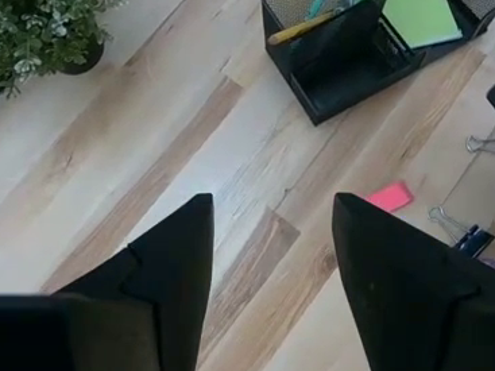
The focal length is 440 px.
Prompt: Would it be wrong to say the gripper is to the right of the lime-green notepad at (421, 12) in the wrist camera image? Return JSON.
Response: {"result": "yes"}

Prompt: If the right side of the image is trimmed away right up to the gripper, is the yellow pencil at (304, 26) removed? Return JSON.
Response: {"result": "yes"}

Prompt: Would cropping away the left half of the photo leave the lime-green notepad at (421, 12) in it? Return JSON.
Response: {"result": "yes"}

